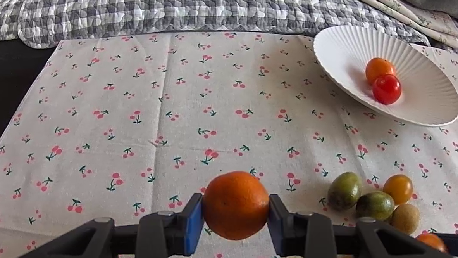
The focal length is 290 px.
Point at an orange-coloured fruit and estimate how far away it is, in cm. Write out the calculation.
Pixel: (234, 203)
Edge pixels: (235, 171), (235, 239)
Apparent size = 239 - 171 = 68 px
Real size ≈ 3.4 cm
Depth = focal length × real size / apparent size = 290 × 3.4 / 68 = 14.5 cm
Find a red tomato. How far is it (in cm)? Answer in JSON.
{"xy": [387, 87], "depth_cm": 30.5}
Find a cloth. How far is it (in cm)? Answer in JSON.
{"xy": [126, 126], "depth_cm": 27.6}
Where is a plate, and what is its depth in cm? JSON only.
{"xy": [428, 101], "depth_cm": 31.9}
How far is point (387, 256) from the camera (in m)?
0.065
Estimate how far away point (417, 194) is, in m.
0.241
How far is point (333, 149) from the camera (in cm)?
27.4
